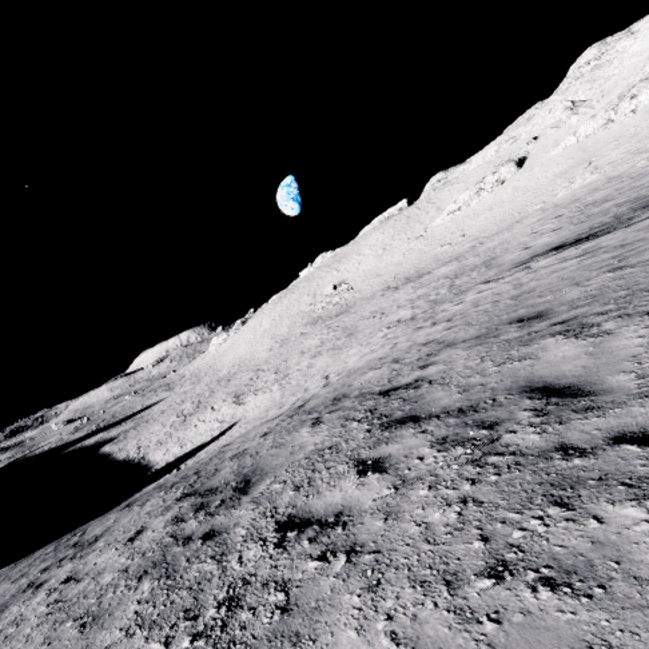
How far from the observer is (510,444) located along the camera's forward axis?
3.66 meters

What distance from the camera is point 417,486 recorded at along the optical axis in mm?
3577

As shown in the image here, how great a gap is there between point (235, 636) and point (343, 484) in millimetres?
1940

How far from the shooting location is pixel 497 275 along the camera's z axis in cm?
2208

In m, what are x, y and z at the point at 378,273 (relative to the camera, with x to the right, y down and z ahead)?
(7.57, -7.15, 64.65)

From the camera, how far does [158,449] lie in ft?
136

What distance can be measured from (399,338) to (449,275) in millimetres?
21362

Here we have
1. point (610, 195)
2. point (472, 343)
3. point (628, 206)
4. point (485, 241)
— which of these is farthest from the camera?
point (485, 241)

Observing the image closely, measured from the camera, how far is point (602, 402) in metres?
3.73

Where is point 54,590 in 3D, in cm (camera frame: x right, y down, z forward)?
(-377, 372, 529)

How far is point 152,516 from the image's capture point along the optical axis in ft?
22.7

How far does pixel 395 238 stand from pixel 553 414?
69193 millimetres

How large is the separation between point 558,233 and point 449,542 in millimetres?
28807

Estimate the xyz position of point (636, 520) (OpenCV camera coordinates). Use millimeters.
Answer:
(1589, 1019, 2272)

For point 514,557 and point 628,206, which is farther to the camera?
point 628,206

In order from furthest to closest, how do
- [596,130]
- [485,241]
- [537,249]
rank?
[596,130]
[485,241]
[537,249]

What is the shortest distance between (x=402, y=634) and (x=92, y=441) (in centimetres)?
7881

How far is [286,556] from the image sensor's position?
11.0ft

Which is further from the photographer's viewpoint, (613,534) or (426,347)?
(426,347)

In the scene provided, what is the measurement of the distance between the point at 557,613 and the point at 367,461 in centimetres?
283

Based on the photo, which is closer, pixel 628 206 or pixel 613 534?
pixel 613 534

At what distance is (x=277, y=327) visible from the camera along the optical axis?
71.8 meters

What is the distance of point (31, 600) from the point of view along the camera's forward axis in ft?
17.9
